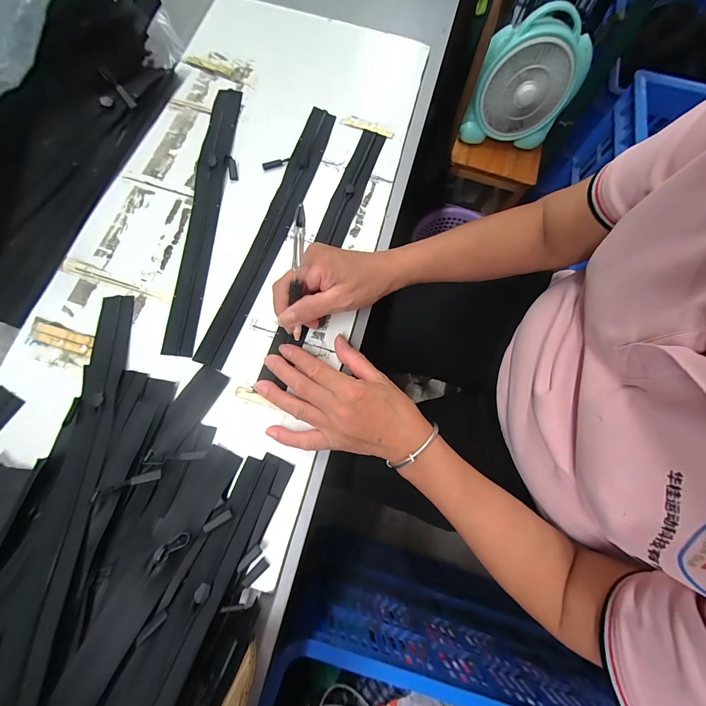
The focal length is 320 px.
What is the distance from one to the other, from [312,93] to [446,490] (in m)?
0.67

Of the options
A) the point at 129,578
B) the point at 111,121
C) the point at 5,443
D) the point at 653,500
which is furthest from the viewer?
the point at 111,121

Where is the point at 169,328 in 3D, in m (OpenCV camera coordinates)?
(-0.190, -0.025, 0.327)

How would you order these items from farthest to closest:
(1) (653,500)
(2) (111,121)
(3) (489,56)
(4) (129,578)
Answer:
(3) (489,56) → (2) (111,121) → (4) (129,578) → (1) (653,500)

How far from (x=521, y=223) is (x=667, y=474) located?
26.5cm

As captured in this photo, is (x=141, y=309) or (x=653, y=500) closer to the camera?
(x=653, y=500)

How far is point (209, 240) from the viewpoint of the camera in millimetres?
352

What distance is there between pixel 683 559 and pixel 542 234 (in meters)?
0.30

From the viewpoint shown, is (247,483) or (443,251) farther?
(443,251)

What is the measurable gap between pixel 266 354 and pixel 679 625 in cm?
35.1

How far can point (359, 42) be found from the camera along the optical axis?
1.523 ft

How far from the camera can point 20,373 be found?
0.30 metres

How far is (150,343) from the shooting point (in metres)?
0.32

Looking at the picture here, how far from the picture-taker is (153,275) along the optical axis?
0.34 meters

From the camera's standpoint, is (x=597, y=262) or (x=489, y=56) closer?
(x=597, y=262)

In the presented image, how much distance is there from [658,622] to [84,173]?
0.64 metres

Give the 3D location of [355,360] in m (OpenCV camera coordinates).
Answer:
(0.002, 0.007, 0.316)

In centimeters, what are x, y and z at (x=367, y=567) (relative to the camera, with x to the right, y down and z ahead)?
(3.1, 47.2, 69.6)

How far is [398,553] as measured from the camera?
0.85 meters

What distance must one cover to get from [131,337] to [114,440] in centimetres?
10.3

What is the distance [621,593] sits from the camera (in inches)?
9.23

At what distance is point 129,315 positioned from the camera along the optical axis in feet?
1.07

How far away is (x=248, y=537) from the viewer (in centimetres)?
27.2
